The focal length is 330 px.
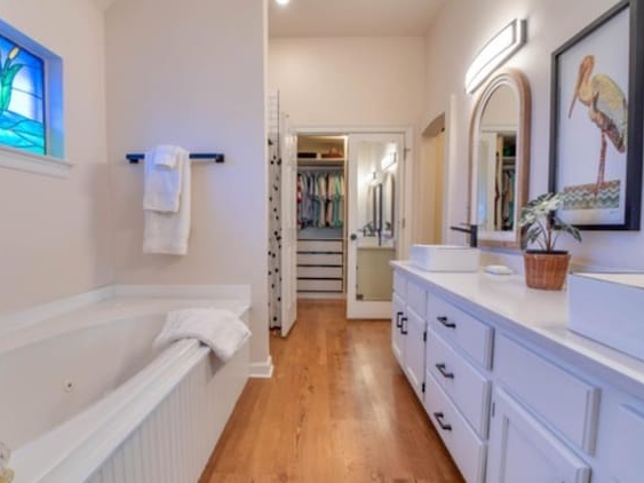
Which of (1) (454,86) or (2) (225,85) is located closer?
(2) (225,85)

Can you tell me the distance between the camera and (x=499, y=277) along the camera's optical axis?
1.64m

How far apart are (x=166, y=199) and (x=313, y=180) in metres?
2.75

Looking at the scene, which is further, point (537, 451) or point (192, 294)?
point (192, 294)

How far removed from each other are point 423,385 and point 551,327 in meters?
1.02

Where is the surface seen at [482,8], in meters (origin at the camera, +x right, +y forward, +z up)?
(1.04, 2.15, 1.51)

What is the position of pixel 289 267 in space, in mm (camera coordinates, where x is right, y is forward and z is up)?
(-301, 3141, -243)

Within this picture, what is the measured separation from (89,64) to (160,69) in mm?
400

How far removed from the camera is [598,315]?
2.36 ft

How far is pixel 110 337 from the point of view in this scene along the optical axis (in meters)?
1.78

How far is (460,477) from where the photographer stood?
1384 millimetres

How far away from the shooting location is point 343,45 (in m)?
3.35

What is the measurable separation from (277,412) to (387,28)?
338cm

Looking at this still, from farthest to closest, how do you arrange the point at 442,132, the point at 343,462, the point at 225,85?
1. the point at 442,132
2. the point at 225,85
3. the point at 343,462

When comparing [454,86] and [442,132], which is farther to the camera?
[442,132]

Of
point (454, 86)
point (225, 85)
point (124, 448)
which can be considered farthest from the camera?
point (454, 86)

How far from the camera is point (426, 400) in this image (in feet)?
5.45

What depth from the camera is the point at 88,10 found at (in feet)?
6.74

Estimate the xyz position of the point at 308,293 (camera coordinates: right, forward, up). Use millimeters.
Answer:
(-185, 4534, -710)

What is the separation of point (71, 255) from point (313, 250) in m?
2.88

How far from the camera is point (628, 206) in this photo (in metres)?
1.07

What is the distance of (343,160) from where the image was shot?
4.54m

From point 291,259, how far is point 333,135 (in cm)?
138
